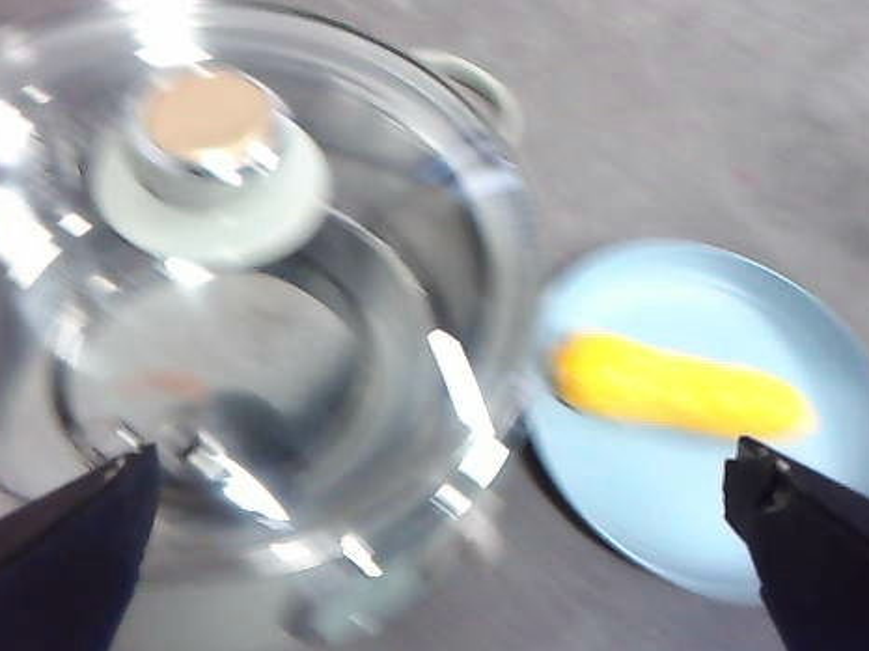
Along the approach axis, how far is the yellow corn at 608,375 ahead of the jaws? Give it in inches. 10.4 inches
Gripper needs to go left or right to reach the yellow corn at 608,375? Right
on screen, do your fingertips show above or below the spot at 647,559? Above
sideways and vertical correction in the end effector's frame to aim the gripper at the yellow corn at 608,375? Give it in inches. Right 3.2 inches, then down 4.4 inches
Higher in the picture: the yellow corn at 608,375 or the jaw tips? The yellow corn at 608,375
